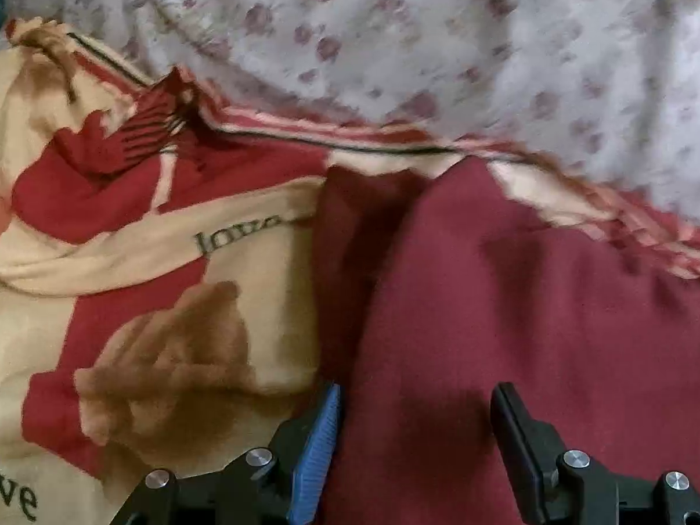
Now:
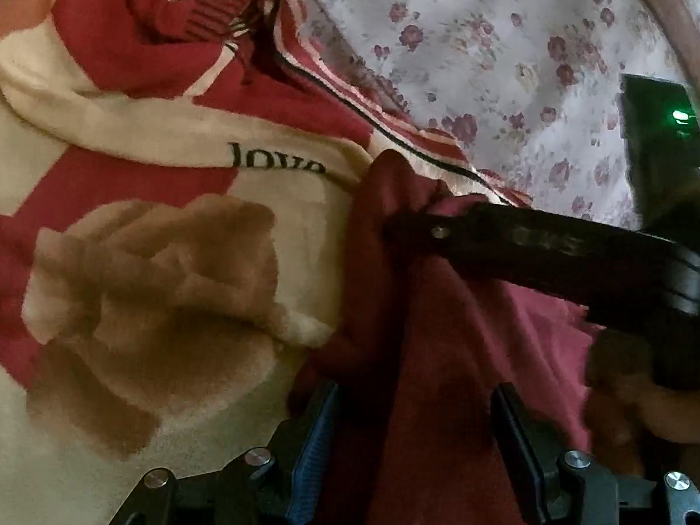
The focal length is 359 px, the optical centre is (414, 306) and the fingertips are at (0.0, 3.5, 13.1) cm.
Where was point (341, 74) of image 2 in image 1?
[284, 114]
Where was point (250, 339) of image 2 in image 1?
[236, 402]
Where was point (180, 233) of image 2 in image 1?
[172, 331]
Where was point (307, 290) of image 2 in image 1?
[280, 342]
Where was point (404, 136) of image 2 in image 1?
[367, 141]
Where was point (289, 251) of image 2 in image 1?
[257, 313]
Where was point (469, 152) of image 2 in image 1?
[436, 127]
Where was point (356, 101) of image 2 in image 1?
[306, 132]
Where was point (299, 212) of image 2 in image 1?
[264, 271]
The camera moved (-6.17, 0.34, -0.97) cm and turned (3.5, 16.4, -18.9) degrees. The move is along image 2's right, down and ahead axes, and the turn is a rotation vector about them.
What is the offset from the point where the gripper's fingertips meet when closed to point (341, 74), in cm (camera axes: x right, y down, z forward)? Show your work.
In image 1: (284, 114)
Lens distortion: large, but it mostly cancels out here
Corrected for the turn = (284, 114) rotated by (-3.5, -16.4, 18.9) degrees = (238, 67)
Parallax in x = 238 - 341 = -103 px
Pixels from centre = 238 - 414 = -176 px
Depth = (focal length * move right - pixels from centre * move ahead) / parallax = (359 * (-6.17) - (-176) * (-0.97)) / (-103) = (-2215.03 - 170.72) / (-103) = -2385.75 / (-103) = 23.2 cm
Right of the camera: about -5.7 cm
Down from the camera: about -18.0 cm
Offset = (right, down, depth) - fingertips = (-5.7, -18.0, 23.2) - (0.0, 3.5, 13.1) = (-5.7, -21.5, 10.1) cm
Would the fingertips close on that exact spot? no
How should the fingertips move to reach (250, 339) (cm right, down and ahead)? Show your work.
In image 1: (236, 402)
Lens distortion: too large to triangulate
Depth by eye: about 11.1 cm
Right of the camera: about -5.5 cm
Down from the camera: about 1.1 cm
Offset = (right, down, depth) - fingertips = (-5.5, 1.1, 11.1) - (0.0, 3.5, 13.1) = (-5.5, -2.4, -2.0) cm
Would the fingertips close on that exact spot? no
